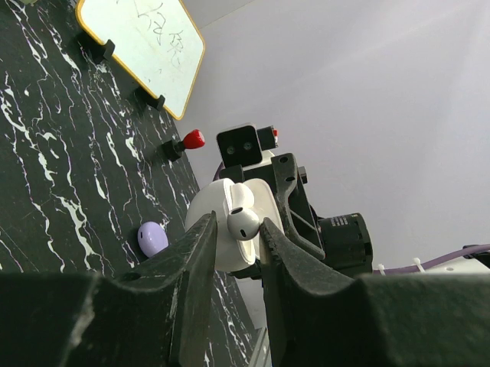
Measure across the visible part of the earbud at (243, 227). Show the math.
Actual size ≈ 1.6 cm
Edges: (243, 208), (243, 240)
Apparent size = 240 - 208 = 32 px
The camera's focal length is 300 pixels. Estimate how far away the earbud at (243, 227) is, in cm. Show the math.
Distance = focal length × actual size / apparent size = 300 × 1.6 / 32 = 15.0 cm
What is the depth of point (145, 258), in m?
0.38
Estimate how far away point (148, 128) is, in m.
0.55
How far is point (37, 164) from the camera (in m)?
0.28
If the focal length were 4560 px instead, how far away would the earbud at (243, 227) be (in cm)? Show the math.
Distance = focal length × actual size / apparent size = 4560 × 1.6 / 32 = 228.0 cm
